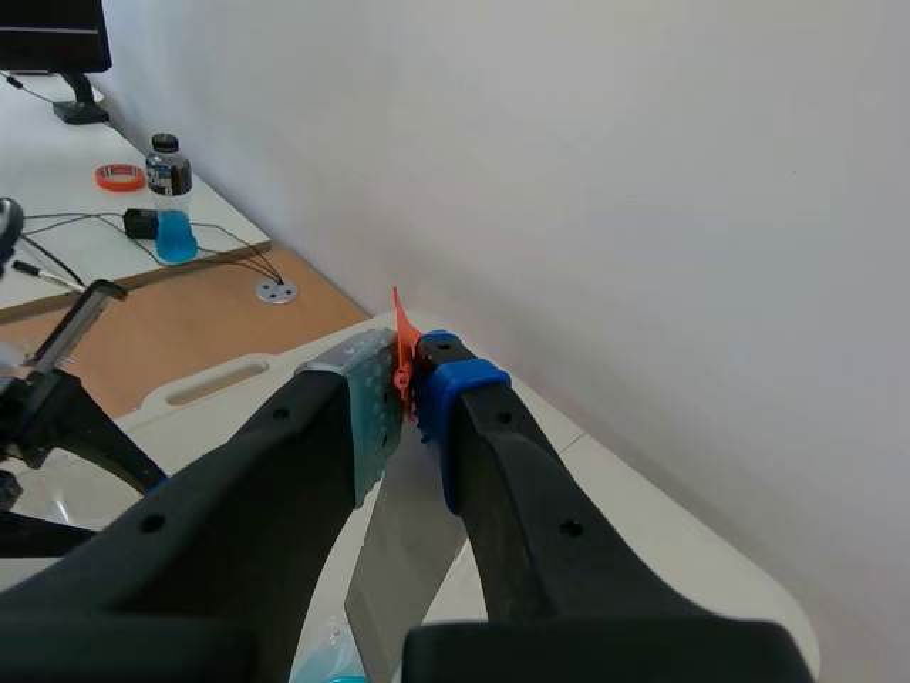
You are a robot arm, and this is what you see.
What's the physical length of the blue solution seen at (175, 242) in m? Format: JSON -> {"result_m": 0.091}
